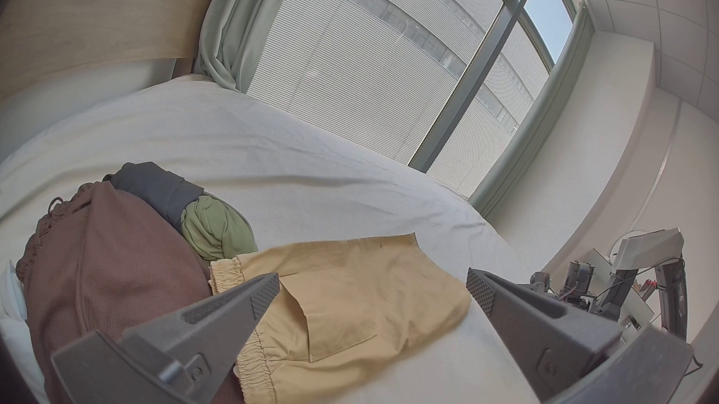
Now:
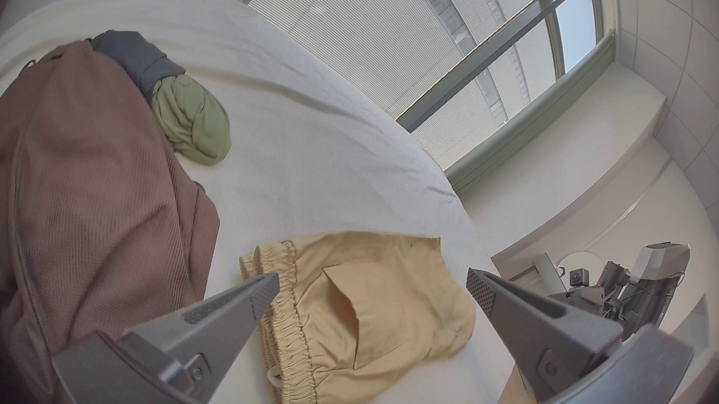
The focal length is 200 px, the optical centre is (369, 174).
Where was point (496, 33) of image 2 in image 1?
[479, 49]
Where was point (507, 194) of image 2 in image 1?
[541, 199]
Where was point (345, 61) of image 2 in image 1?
[348, 120]
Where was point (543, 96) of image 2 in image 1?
[544, 91]
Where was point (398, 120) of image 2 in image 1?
[410, 163]
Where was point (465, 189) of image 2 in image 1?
[496, 209]
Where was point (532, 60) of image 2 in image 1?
[521, 61]
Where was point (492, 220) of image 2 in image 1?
[532, 231]
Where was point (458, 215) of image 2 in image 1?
[494, 242]
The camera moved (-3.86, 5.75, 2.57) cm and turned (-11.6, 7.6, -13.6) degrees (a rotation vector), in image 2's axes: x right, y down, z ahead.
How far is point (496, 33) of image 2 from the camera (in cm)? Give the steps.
Match in image 1: (479, 49)
Lens distortion: too large to triangulate
Depth: about 113.5 cm
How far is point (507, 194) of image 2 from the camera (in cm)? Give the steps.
Match in image 1: (541, 199)
Lens distortion: too large to triangulate
Depth: about 174.4 cm
